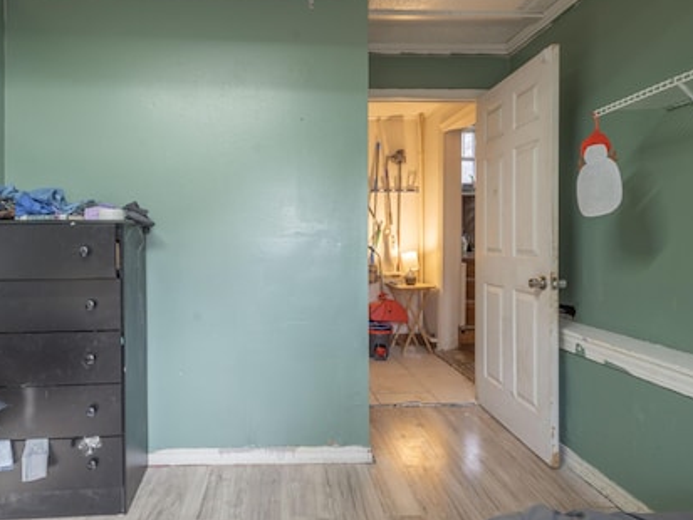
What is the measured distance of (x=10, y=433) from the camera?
4.80ft

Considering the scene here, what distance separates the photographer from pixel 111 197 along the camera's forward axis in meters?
1.88

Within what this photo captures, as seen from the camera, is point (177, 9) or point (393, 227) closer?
point (177, 9)

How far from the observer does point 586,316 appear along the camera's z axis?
2.27 m

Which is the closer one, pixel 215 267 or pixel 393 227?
pixel 215 267

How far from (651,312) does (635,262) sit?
219mm

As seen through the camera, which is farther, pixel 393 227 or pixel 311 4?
pixel 393 227

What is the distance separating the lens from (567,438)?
2.32 m

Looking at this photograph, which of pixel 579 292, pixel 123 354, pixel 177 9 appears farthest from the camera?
pixel 579 292

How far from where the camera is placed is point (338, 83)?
206 cm

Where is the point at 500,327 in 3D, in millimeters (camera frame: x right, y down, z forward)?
(896, 399, 2617)

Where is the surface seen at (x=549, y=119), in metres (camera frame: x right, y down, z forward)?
(0.97, -0.71, 2.12)

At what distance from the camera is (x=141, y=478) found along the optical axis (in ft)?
6.07

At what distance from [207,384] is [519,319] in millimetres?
1754

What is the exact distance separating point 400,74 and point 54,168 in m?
2.25

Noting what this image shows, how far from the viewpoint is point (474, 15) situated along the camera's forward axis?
240cm

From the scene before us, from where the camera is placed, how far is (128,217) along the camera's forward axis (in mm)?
1648

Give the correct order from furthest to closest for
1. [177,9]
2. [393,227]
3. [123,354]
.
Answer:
[393,227], [177,9], [123,354]

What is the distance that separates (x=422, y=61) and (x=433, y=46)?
115 millimetres

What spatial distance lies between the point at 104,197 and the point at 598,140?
226 cm

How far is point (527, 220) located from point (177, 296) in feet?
6.29

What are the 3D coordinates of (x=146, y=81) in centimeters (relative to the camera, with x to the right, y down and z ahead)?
(-105, -94, 188)

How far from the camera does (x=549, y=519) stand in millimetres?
940
